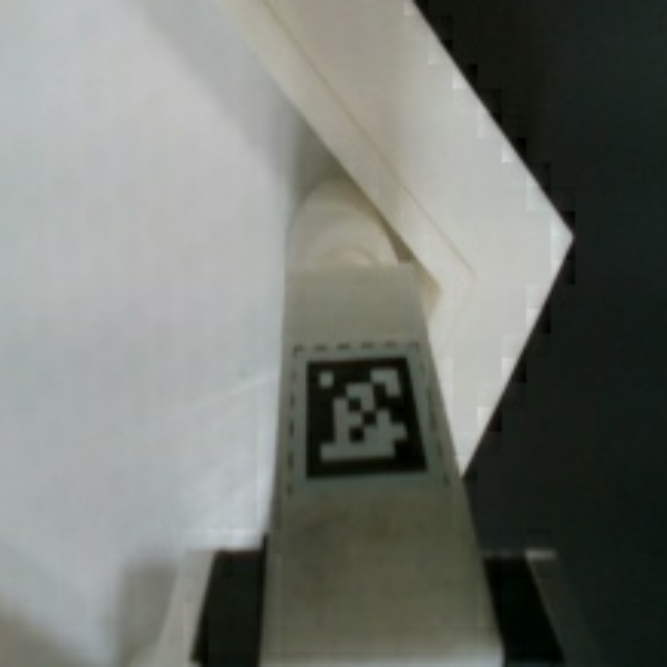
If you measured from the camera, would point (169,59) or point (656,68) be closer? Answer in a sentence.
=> Out of point (169,59) and point (656,68), closest to the camera is point (169,59).
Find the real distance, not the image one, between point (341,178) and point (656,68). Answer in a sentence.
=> From point (341,178) to point (656,68) it is 0.104 m.
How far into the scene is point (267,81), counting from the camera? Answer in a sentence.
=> The estimated depth of point (267,81) from the camera is 0.139 m.
